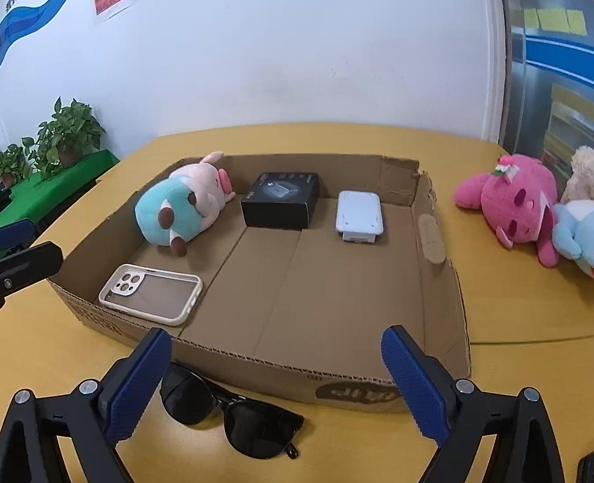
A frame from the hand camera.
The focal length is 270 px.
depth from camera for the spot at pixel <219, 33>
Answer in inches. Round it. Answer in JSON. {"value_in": 28}
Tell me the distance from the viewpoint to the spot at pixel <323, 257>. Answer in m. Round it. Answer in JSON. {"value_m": 0.34}
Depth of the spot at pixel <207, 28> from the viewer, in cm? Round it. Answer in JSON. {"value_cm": 69}
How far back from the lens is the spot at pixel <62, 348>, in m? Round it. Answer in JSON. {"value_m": 0.25}
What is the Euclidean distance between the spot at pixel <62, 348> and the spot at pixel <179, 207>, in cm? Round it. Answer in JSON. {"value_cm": 27}
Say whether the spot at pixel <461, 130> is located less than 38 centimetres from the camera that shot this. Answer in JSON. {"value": false}
